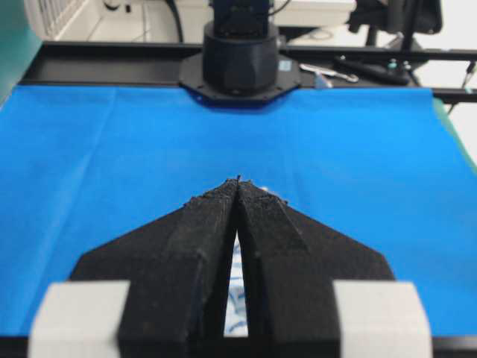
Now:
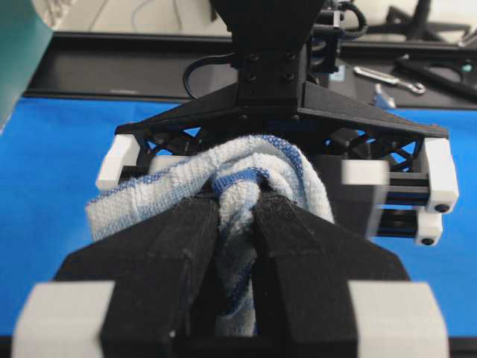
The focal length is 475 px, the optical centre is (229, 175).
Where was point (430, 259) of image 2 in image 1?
[358, 184]
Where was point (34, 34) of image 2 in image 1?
[28, 39]
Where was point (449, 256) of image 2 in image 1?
[373, 181]
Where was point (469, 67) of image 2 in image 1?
[395, 64]
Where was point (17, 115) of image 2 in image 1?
[14, 98]
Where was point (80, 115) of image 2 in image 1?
[69, 98]
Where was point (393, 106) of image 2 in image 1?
[330, 86]
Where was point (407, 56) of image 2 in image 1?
[343, 56]
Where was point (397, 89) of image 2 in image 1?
[335, 79]
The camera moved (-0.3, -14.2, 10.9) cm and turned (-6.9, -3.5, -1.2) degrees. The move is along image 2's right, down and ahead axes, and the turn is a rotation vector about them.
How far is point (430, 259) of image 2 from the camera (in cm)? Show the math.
Match in image 1: (358, 184)
Lens distortion: small
Corrected for the turn = (358, 184) rotated by (6.9, 3.5, 1.2) degrees = (391, 129)
Shift in y = 129 - 259 = -130 px
Pixels from centre = 129 - 175 = -46 px
Depth = (focal length × move down - pixels from centre × move ahead) / shift = (475 × (-14.2) - (-46) × 10.9) / (-130) = (-6745 - (-501.4)) / (-130) = -6243.6 / (-130) = 48.0 cm
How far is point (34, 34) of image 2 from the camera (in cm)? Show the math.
Match in image 1: (28, 39)
Lens distortion: small
Corrected for the turn = (28, 39) rotated by (6.9, 3.5, 1.2) degrees = (57, -25)
Shift in y = -25 - 34 = -59 px
Pixels from centre = -25 - 175 = -200 px
Depth = (focal length × move down - pixels from centre × move ahead) / shift = (475 × (-14.2) - (-200) × 10.9) / (-59) = (-6745 - (-2180)) / (-59) = -4565 / (-59) = 77.4 cm
